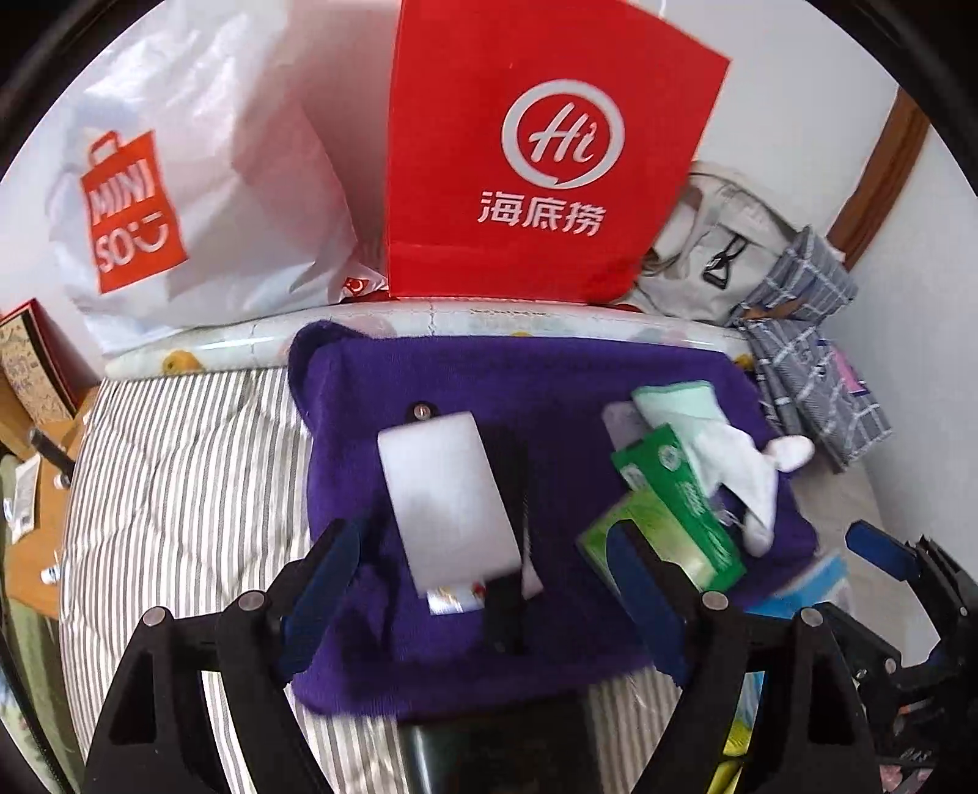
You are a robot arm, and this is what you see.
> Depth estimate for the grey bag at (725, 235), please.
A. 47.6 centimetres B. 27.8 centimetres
B
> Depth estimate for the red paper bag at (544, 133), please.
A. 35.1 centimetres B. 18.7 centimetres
B
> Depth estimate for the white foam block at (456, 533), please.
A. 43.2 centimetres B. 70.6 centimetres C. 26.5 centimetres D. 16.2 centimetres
D
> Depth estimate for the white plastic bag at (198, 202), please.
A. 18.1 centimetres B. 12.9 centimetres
B
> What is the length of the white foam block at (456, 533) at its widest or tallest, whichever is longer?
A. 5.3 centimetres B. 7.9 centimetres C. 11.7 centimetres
B
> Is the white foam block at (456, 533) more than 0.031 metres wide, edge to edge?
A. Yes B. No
A
